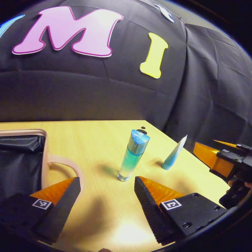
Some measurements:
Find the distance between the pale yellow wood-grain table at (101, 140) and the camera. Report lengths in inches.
14.6 inches, roughly.

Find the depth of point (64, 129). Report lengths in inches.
13.9 inches or so.

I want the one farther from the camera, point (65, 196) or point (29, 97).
point (29, 97)

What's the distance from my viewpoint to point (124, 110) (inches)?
It's about 19.7 inches away.

